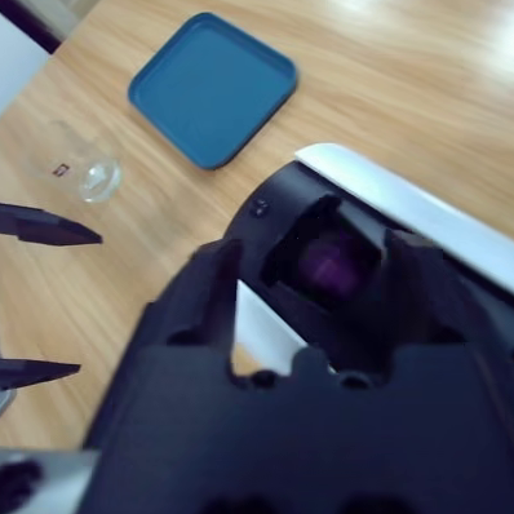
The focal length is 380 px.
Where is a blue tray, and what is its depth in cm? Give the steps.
Location: (213, 84)
Edges: (166, 136), (255, 39)
Size in the image = √((255 - 166)² + (136 - 39)²) = 132 px
Physical size ≈ 16.8 cm
Distance from the camera = focal length · physical size / size in the image = 380 · 16.8 / 132 = 48.4 cm
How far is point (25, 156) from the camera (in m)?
0.593
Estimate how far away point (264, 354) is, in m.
0.140
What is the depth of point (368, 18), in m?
0.441
